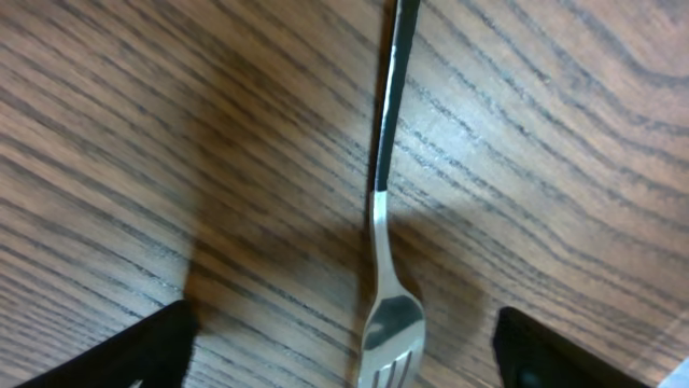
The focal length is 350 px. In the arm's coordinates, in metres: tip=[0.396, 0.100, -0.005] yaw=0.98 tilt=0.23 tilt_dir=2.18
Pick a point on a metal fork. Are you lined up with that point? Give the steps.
Metal fork: at (395, 322)
Going straight down, the gripper lands at: (341, 309)
Offset right in the image ≈ 0.015 m
Offset up in the image ≈ -0.003 m
Image right, in the arm's axes = (cos(yaw), sin(yaw)) = (cos(0.98), sin(0.98)) = (0.557, 0.830)
Image up, in the arm's axes = (-sin(yaw), cos(yaw)) = (-0.830, 0.557)
Move = offset right · image right + offset up · image up = 0.015 · (0.557, 0.830) + (-0.003) · (-0.830, 0.557) = (0.011, 0.011) m
New position = tip + move = (0.396, 0.100) + (0.011, 0.011) = (0.407, 0.111) m
Distance to move = √(0.011² + 0.011²) = 0.016 m
Lined up (within 0.02 m)? 0.016 < 0.02, so yes
